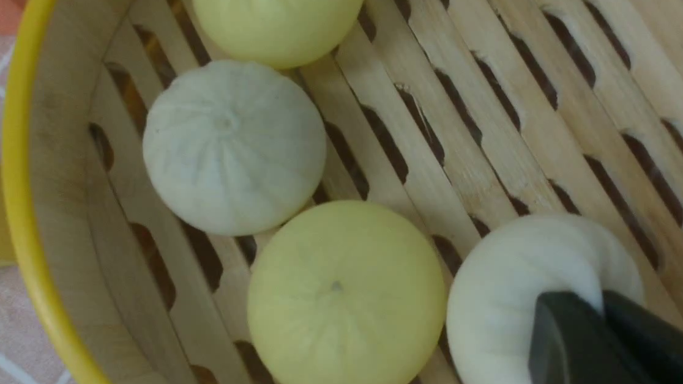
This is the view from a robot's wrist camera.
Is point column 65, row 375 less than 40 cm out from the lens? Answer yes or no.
yes
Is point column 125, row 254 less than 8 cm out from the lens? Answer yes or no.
no
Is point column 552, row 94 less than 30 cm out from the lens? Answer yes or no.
yes
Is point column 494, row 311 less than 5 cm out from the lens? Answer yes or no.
no
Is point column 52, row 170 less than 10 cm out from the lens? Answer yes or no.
no
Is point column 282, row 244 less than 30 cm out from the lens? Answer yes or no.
yes
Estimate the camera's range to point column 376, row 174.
18 cm
